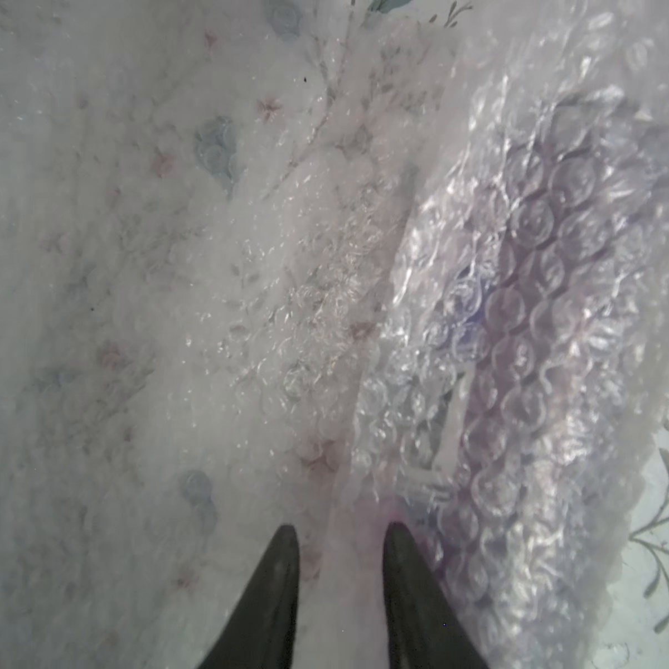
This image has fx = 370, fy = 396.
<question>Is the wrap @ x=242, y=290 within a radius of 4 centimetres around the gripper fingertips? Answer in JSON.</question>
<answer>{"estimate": false}</answer>
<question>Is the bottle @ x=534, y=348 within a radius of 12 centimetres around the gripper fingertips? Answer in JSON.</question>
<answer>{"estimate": true}</answer>
